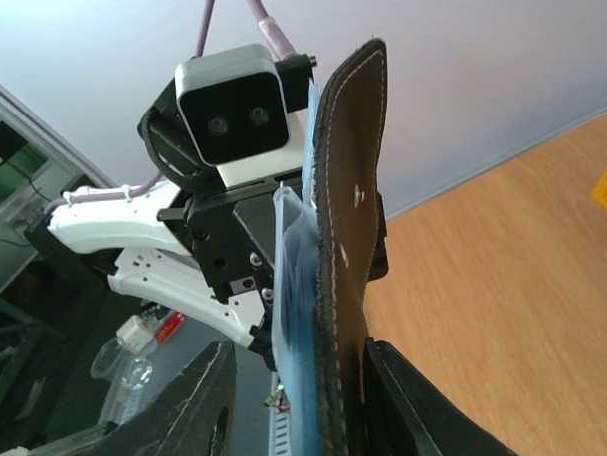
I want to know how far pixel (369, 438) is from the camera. Around 3.4 inches.
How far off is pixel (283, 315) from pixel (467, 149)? It comes to 27.8 inches.
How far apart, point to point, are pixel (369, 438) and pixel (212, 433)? Roughly 1.3 inches.
